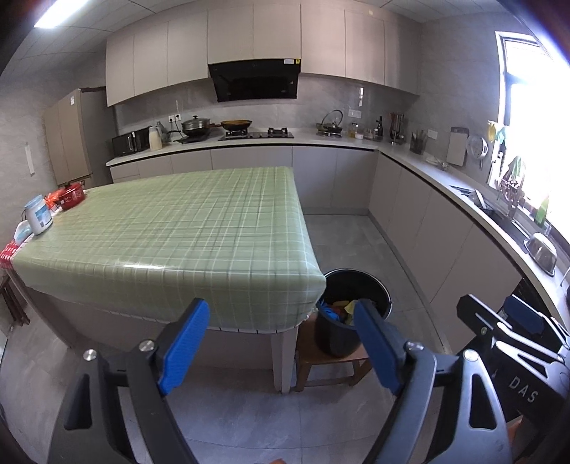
1. Say which is nearer to the lens: the spot at pixel (x=186, y=387) or the spot at pixel (x=281, y=101).
1: the spot at pixel (x=281, y=101)
2: the spot at pixel (x=186, y=387)
2
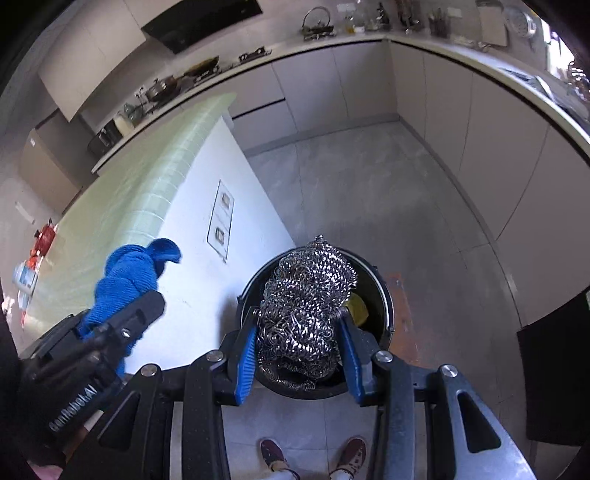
2. Say which is nearer to the lens: the spot at pixel (x=470, y=359) or the spot at pixel (x=371, y=79).
1: the spot at pixel (x=371, y=79)
2: the spot at pixel (x=470, y=359)
2
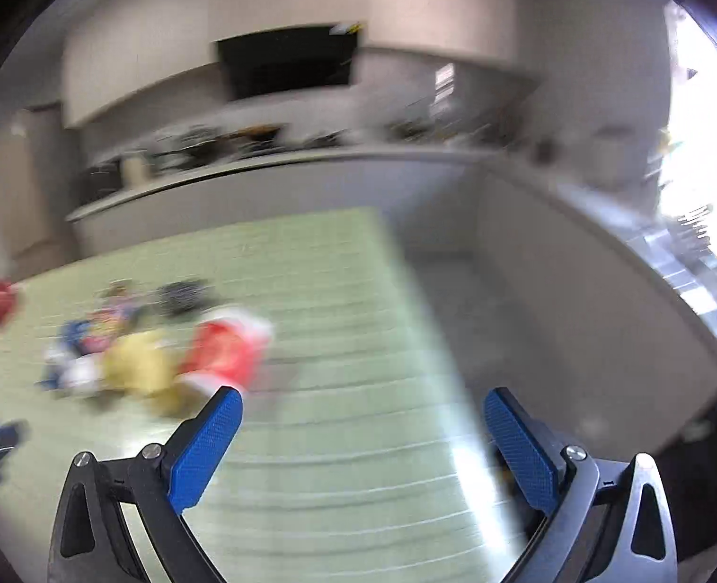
3. Say which is nearer to the lens: the spot at pixel (x=252, y=77) or the spot at pixel (x=241, y=538).
1: the spot at pixel (x=252, y=77)
2: the spot at pixel (x=241, y=538)
2
